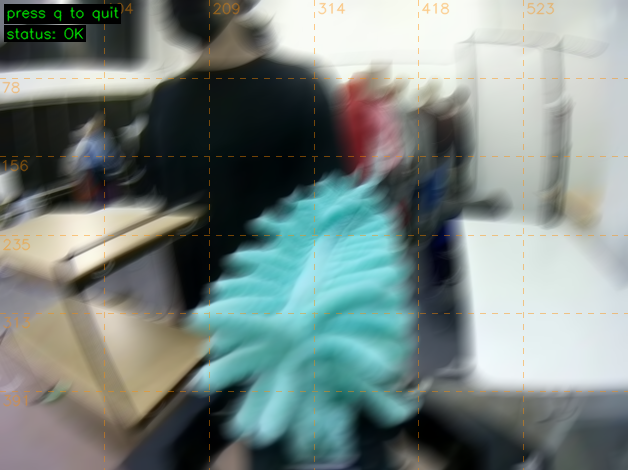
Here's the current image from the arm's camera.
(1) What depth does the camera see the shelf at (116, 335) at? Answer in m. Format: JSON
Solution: {"estimate_m": 0.48}
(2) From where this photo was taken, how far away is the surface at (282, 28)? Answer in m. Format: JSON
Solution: {"estimate_m": 5.30}
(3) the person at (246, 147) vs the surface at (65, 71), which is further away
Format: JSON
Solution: {"estimate": "surface at (65, 71)"}
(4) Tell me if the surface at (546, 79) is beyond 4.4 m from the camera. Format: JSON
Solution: {"estimate": false}
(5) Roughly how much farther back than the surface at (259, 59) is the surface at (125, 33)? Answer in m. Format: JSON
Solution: {"estimate_m": 5.84}
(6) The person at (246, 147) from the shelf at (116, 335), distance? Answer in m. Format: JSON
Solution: {"estimate_m": 0.38}
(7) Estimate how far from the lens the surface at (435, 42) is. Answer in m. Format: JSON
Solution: {"estimate_m": 4.82}
